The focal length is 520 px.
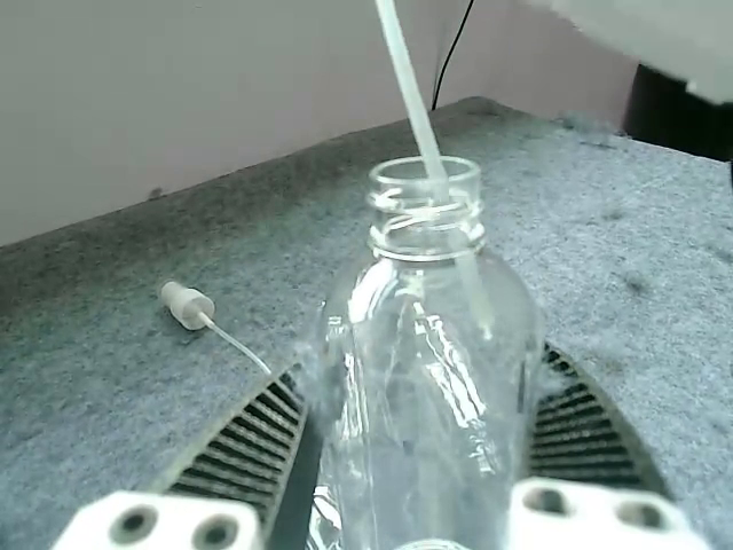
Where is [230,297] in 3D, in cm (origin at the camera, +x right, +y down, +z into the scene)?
(-9.4, 1.6, 35.7)

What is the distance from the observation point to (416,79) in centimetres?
66.1

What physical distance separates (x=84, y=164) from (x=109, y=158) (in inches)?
0.81

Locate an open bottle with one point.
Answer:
(424,345)

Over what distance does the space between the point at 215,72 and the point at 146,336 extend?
0.272 meters

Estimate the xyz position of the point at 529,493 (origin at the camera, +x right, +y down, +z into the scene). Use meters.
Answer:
(0.024, 0.032, 0.077)

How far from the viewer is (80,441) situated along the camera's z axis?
0.849 ft

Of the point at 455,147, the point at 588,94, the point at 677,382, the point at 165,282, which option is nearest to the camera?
the point at 677,382

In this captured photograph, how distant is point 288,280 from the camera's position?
37.3cm

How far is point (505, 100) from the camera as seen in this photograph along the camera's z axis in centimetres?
79.9

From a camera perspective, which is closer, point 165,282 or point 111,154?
point 165,282

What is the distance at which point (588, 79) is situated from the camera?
93.8cm

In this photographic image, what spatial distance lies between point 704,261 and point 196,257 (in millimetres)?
386

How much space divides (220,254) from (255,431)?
0.318 meters

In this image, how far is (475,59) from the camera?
71.7 cm

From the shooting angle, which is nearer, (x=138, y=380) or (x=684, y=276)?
(x=138, y=380)

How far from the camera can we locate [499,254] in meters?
0.396

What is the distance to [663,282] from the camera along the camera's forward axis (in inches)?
14.43
